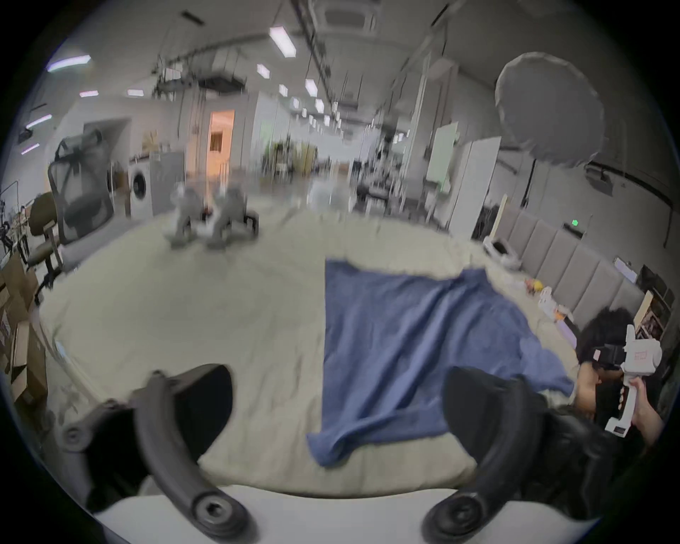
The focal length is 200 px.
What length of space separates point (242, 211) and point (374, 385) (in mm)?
605

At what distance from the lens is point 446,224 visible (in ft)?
11.479

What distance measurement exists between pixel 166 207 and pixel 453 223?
4353 mm

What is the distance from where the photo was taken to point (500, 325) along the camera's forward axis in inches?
16.48

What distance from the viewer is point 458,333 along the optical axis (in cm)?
37.5

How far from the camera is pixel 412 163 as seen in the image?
502.1cm

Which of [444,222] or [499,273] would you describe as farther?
[444,222]

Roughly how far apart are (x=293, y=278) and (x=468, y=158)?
12.767ft

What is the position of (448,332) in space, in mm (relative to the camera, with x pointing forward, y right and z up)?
(374, 228, -125)

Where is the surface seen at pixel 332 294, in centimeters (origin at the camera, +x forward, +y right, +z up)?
(41.5, -1.7, -4.5)

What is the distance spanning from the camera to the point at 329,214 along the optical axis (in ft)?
3.157

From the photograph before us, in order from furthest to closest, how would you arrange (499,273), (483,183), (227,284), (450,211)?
1. (450,211)
2. (483,183)
3. (499,273)
4. (227,284)

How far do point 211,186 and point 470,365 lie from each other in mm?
5364

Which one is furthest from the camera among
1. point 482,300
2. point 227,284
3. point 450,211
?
point 450,211

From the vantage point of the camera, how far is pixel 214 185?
4008mm

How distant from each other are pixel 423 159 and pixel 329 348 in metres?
6.226

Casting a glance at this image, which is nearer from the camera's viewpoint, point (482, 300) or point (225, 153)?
point (482, 300)

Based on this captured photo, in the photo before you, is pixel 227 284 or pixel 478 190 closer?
pixel 227 284

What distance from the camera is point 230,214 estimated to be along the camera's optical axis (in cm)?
54.7

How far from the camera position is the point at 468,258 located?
2.667 feet

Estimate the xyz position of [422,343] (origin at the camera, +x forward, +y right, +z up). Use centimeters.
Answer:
(33.9, 15.2, -13.0)

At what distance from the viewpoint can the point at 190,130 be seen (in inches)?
167.63

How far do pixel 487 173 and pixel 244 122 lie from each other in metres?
6.874
